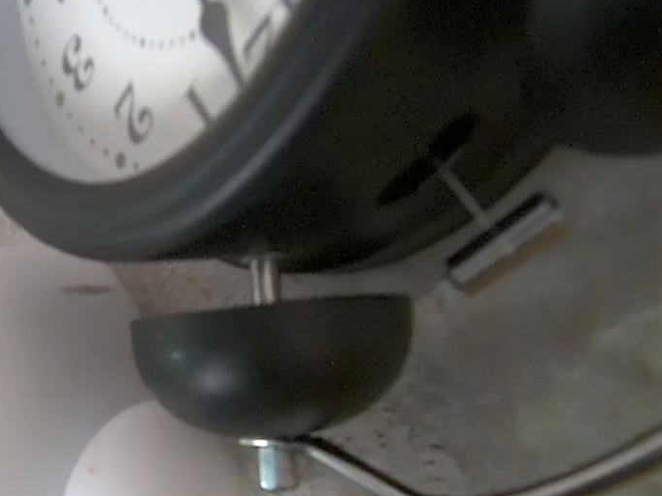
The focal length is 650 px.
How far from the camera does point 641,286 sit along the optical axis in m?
0.089

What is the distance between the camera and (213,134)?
62 mm

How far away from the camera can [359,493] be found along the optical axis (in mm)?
107

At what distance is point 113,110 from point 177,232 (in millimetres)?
23

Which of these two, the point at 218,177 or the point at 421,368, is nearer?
the point at 218,177

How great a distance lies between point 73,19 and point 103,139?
0.016m

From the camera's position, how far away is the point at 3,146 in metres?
0.082

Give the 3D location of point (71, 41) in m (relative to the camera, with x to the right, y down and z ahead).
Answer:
(-0.034, -0.025, 0.084)

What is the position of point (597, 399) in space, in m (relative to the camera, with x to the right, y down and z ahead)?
(0.032, 0.019, 0.091)

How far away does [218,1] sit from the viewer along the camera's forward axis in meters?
0.073

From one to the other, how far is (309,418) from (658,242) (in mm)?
45

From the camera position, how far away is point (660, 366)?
8.8 cm

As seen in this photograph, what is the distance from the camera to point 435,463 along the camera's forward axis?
0.101 meters

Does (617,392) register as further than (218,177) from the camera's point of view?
Yes

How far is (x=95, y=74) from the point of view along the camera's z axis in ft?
0.269

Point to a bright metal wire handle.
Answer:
(640,457)

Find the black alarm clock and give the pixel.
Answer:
[580, 2]
